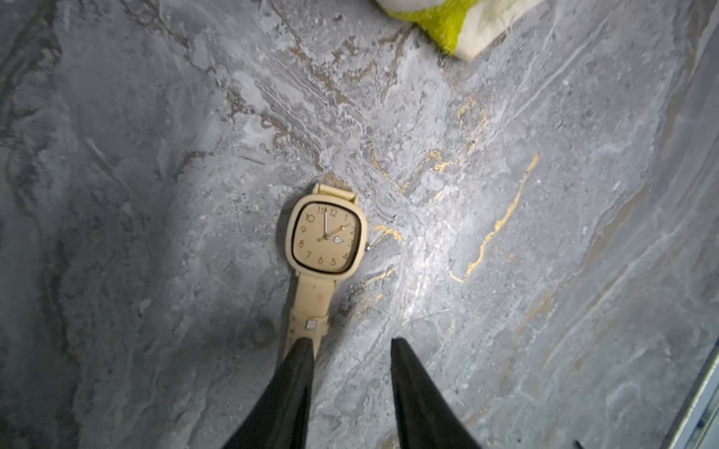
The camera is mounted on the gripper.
In the camera picture, the vertical way to aim at the cream watch seen at column 321, row 252 is up.
To be in line with the cream watch seen at column 321, row 252, the fingertips should slide 1.5 cm left.
To be level with the cream watch seen at column 321, row 252, the gripper must still advance 2.9 cm.
